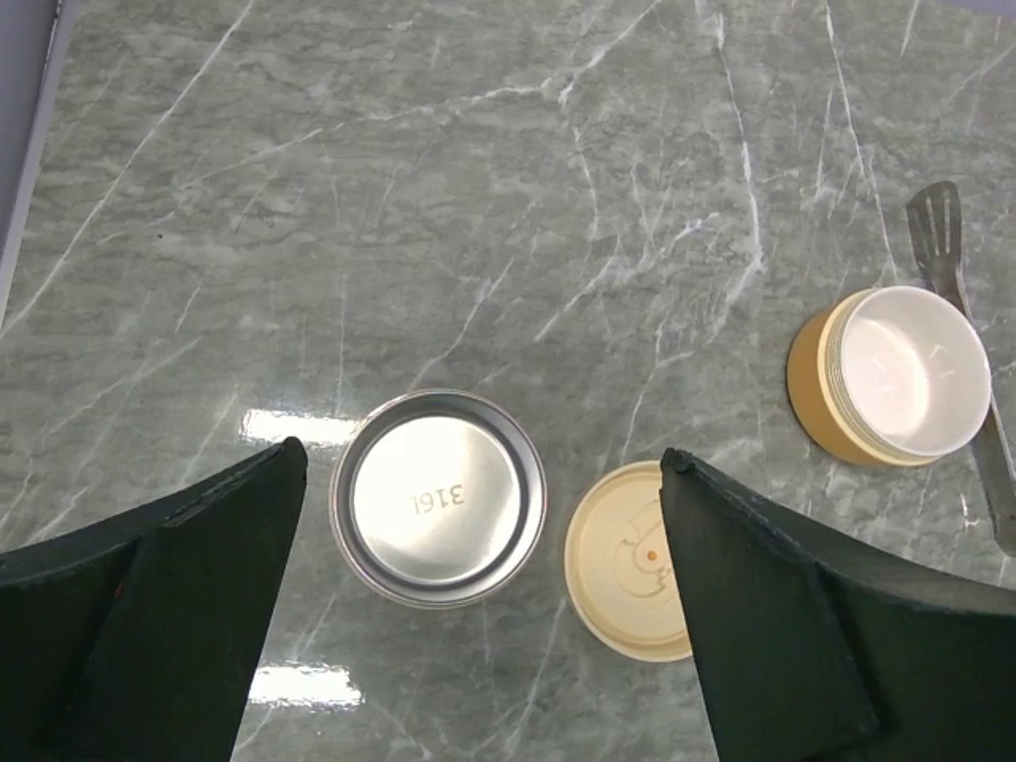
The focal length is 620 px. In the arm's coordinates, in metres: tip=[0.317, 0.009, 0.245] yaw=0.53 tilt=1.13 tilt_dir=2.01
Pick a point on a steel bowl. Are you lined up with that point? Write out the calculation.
Steel bowl: at (440, 497)
Spot straight below the gripper: (425, 502)
Offset right in the image ≈ 0.009 m
Offset up in the image ≈ 0.003 m
Image right, in the arm's axes = (cos(yaw), sin(yaw)) = (cos(0.53), sin(0.53)) = (0.863, 0.506)
Image up, in the arm's axes = (-sin(yaw), cos(yaw)) = (-0.506, 0.863)
Move = offset right * image right + offset up * image up = 0.009 * (0.863, 0.506) + 0.003 * (-0.506, 0.863) = (0.006, 0.007) m
Goal = tip + move = (0.317, 0.009) + (0.006, 0.007) = (0.323, 0.016) m
Length of the move = sqrt(0.006^2 + 0.007^2) = 0.009 m
Lined up (within 0.02 m)? 0.009 < 0.02, so yes
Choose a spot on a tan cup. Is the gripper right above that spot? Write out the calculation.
Tan cup: at (897, 373)
Spot straight below the gripper: (425, 502)
Offset right in the image ≈ 0.320 m
Offset up in the image ≈ 0.094 m
Image right, in the arm's axes = (cos(yaw), sin(yaw)) = (cos(0.53), sin(0.53)) = (0.863, 0.506)
Image up, in the arm's axes = (-sin(yaw), cos(yaw)) = (-0.506, 0.863)
Move = offset right * image right + offset up * image up = 0.320 * (0.863, 0.506) + 0.094 * (-0.506, 0.863) = (0.229, 0.243) m
Goal = tip + move = (0.317, 0.009) + (0.229, 0.243) = (0.546, 0.252) m
Length of the move = sqrt(0.229^2 + 0.243^2) = 0.334 m
Lined up (within 0.02 m)? 0.334 >= 0.02, so no
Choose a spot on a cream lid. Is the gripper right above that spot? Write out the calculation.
Cream lid: at (627, 559)
Spot straight below the gripper: (425, 502)
Offset right in the image ≈ 0.125 m
Offset up in the image ≈ -0.032 m
Image right, in the arm's axes = (cos(yaw), sin(yaw)) = (cos(0.53), sin(0.53)) = (0.863, 0.506)
Image up, in the arm's axes = (-sin(yaw), cos(yaw)) = (-0.506, 0.863)
Move = offset right * image right + offset up * image up = 0.125 * (0.863, 0.506) + (-0.032) * (-0.506, 0.863) = (0.124, 0.036) m
Goal = tip + move = (0.317, 0.009) + (0.124, 0.036) = (0.441, 0.045) m
Length of the move = sqrt(0.124^2 + 0.036^2) = 0.129 m
Lined up (within 0.02 m)? 0.129 >= 0.02, so no
